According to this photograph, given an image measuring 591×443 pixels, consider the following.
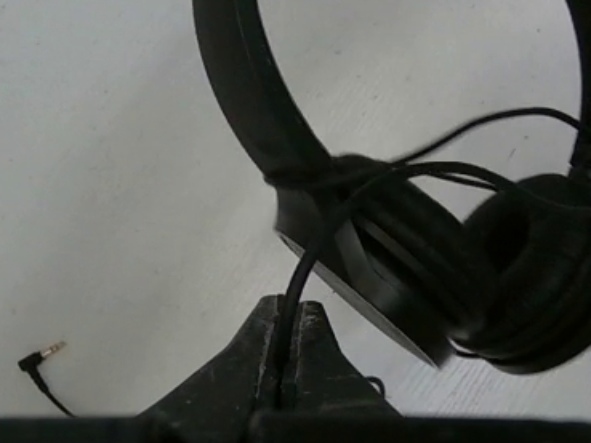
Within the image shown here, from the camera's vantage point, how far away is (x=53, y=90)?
1.333 feet

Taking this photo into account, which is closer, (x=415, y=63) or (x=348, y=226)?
(x=348, y=226)

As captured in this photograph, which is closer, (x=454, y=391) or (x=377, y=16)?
(x=454, y=391)

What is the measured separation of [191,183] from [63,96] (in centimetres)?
10.0

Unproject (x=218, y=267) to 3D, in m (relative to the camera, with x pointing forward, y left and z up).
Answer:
(0.386, 0.047, -0.029)

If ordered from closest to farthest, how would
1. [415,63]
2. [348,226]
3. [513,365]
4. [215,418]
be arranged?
[215,418]
[348,226]
[513,365]
[415,63]

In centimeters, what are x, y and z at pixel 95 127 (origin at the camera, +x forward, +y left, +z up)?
(40.2, 12.6, 5.9)

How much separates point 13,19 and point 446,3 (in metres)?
0.281

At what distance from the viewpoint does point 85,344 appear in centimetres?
37.9

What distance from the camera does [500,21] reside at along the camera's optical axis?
410mm

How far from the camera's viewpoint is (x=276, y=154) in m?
0.165

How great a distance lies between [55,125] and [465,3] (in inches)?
10.84

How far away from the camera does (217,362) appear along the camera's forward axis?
0.103m

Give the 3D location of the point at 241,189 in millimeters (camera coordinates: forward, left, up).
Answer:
(394, 34, 20)

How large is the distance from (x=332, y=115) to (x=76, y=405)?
236mm

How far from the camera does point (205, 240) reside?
38.9 cm

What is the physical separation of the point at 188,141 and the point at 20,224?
115 mm

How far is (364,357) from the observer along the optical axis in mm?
375

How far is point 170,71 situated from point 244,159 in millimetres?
75

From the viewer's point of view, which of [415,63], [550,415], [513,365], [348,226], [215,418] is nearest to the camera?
[215,418]

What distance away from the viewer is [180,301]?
383 mm

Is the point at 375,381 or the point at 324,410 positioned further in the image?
the point at 375,381

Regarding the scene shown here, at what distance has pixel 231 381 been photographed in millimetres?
94
